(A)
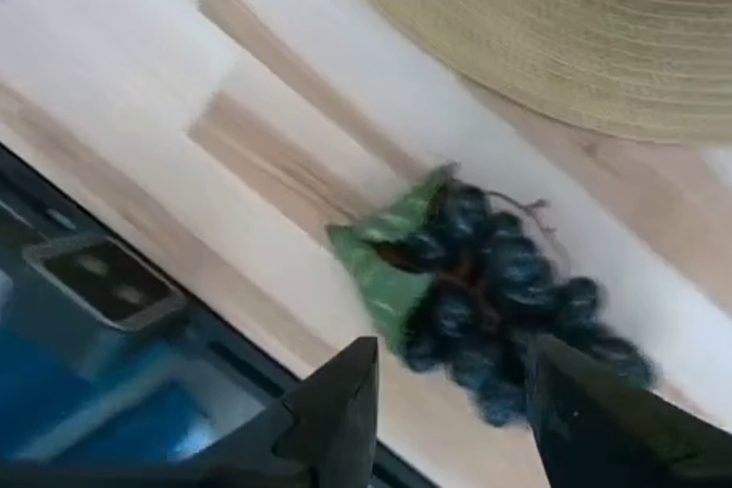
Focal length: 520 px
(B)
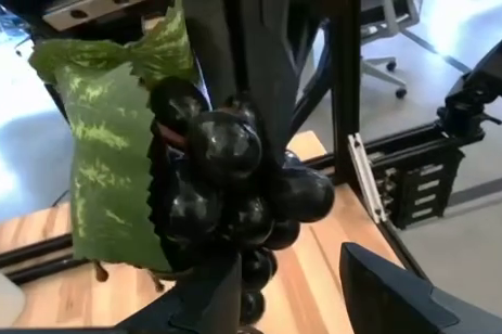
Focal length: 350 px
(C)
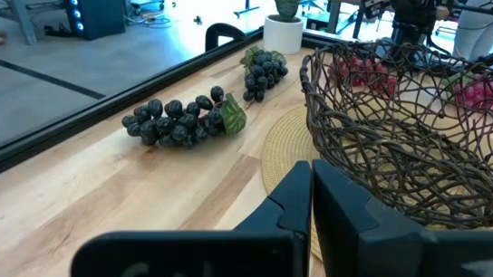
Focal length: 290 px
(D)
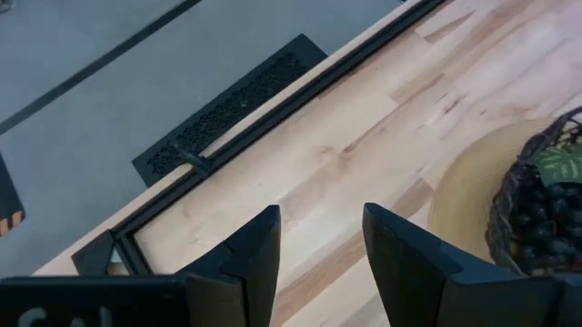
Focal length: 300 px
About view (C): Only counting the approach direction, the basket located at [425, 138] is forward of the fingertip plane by 29.6 cm.
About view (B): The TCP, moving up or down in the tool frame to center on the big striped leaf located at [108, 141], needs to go 3.9 cm up.
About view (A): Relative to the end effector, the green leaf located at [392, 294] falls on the left.
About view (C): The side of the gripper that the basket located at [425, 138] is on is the right.
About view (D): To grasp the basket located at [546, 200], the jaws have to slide right.
